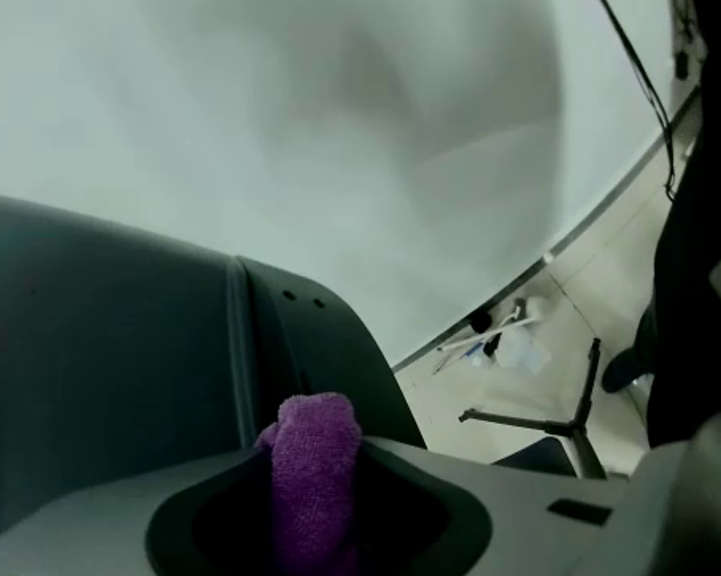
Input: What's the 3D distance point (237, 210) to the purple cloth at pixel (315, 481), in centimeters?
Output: 37.3 cm
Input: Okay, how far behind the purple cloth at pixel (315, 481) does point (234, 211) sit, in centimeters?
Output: 26.8 cm
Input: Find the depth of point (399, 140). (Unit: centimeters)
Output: 37.6 cm
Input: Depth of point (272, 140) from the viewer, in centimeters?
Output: 29.6 cm
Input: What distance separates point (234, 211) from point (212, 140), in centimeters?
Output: 11.1 cm
